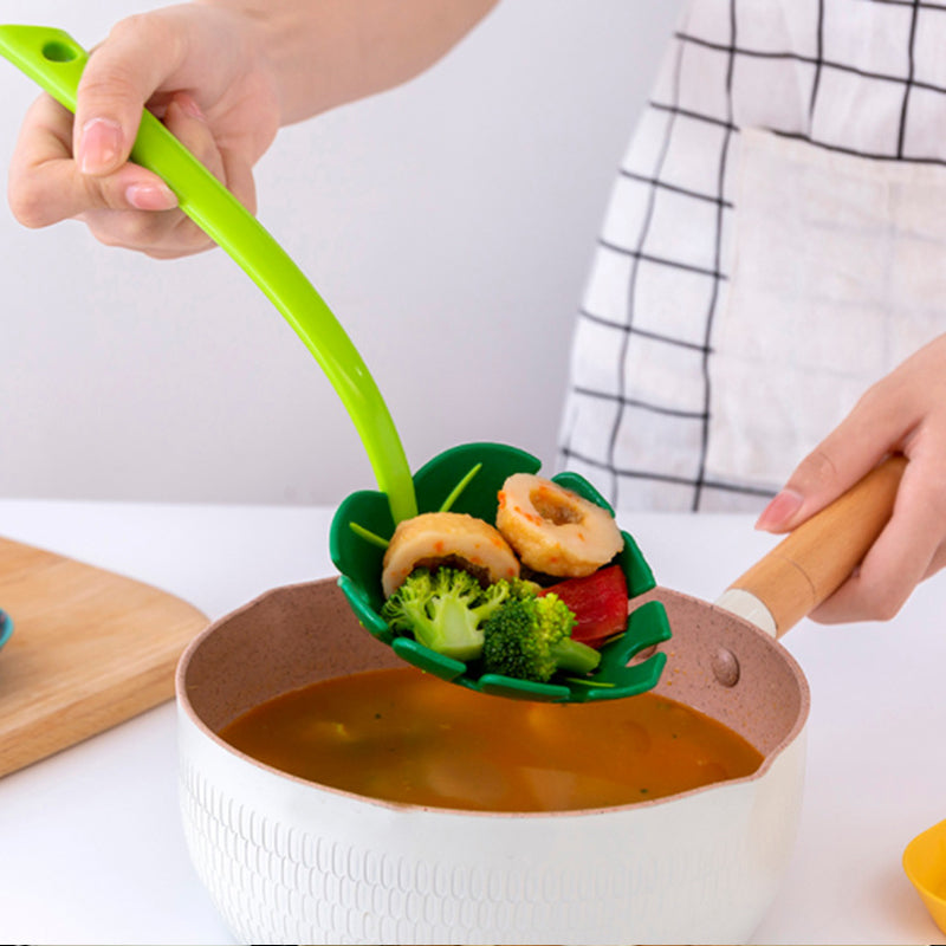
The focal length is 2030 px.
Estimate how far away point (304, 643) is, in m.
0.668
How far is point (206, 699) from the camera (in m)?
0.622
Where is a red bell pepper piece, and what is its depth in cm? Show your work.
Position in the image: (596, 604)
Edge pixels: (594, 572), (598, 646)
Size in pixels = sqrt((598 - 594)^2 + (646 - 572)^2) = 74 px
Actual size: about 2.3 cm
Distance from the camera = focal length * actual size / size in pixels = 2030 * 2.3 / 74 = 63.1 cm
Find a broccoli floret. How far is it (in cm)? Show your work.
Position in the image: (445, 610)
Edge pixels: (382, 607), (493, 611)
Size in pixels = sqrt((493 - 382)^2 + (611 - 607)^2) = 111 px
Actual size: about 3.3 cm
Distance from the camera = focal length * actual size / size in pixels = 2030 * 3.3 / 111 = 60.4 cm
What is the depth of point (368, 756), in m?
0.615
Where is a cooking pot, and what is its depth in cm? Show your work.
Position in the image: (485, 854)
Edge pixels: (183, 818), (798, 765)
Size in pixels = sqrt((798 - 183)^2 + (818 - 765)^2) = 617 px
Actual size: about 16.6 cm
Distance from the camera = focal length * actual size / size in pixels = 2030 * 16.6 / 617 = 54.6 cm
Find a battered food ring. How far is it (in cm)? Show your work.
Position in the image: (447, 549)
Edge pixels: (384, 552), (511, 549)
Size in pixels = sqrt((511 - 384)^2 + (552 - 549)^2) = 127 px
Actual size: about 3.9 cm
Distance from the camera = focal length * actual size / size in pixels = 2030 * 3.9 / 127 = 62.3 cm
